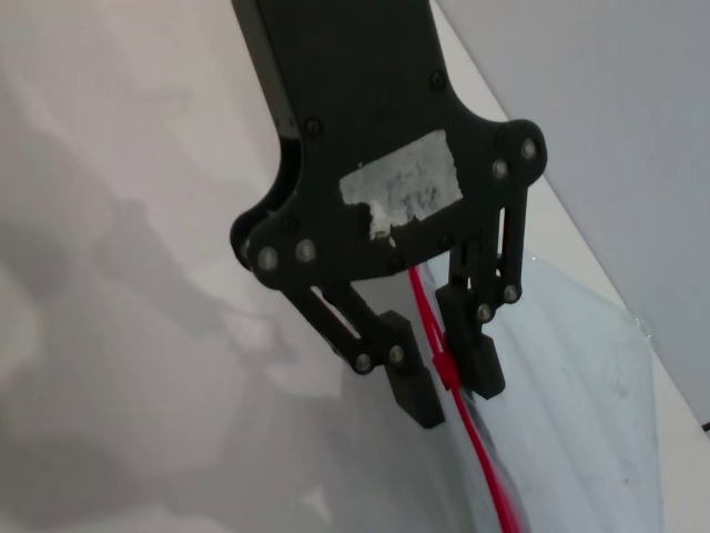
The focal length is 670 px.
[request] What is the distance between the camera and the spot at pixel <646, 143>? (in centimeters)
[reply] Approximately 42.8cm.
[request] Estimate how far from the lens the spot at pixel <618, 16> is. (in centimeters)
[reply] Depth: 42.9cm.
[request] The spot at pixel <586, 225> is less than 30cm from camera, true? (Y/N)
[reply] N.
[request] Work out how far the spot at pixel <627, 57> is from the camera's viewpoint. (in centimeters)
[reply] Roughly 42.9cm.
